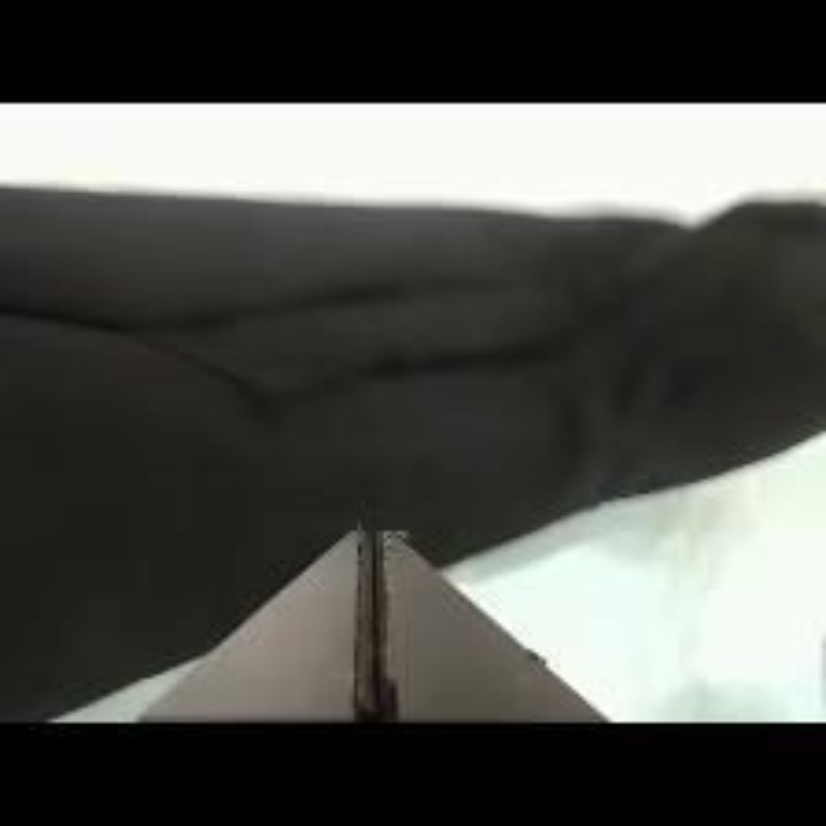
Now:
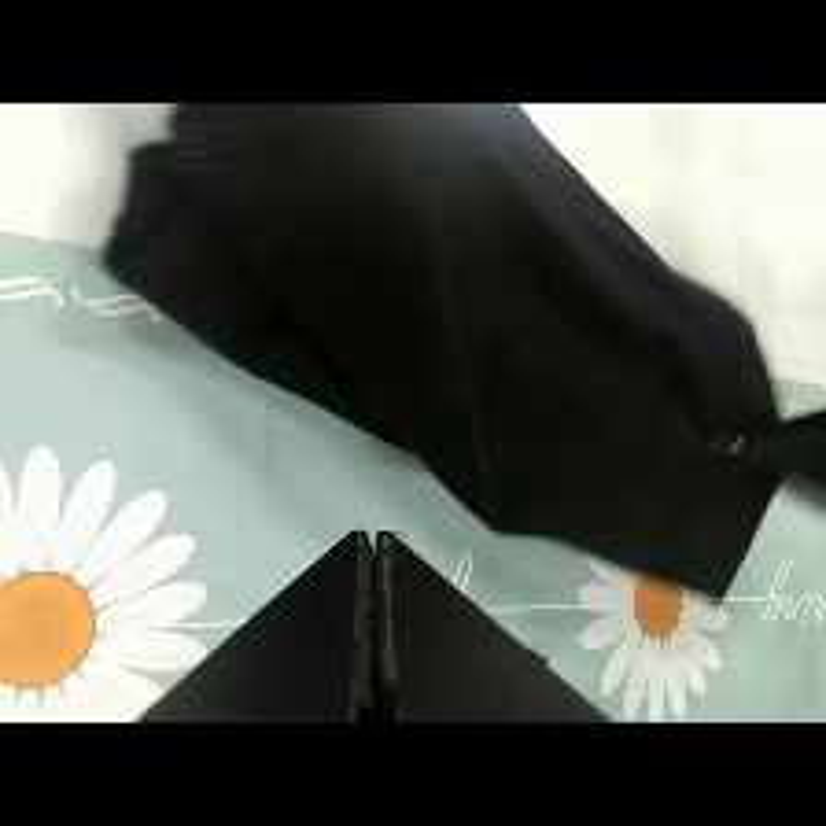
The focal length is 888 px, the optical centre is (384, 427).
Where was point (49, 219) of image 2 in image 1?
out of view
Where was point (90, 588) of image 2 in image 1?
out of view
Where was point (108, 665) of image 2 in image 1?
out of view
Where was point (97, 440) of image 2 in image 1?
out of view
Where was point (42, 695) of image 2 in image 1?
out of view
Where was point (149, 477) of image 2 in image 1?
out of view
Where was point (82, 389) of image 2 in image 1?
out of view
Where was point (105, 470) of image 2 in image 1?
out of view
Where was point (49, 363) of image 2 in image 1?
out of view
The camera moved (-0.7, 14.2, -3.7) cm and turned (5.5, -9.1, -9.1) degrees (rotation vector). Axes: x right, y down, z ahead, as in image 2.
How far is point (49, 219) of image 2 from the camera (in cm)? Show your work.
In image 1: out of view, so can't triangulate
Depth: about 30.7 cm
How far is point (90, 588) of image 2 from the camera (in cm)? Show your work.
In image 1: out of view, so can't triangulate
Depth: about 30.2 cm
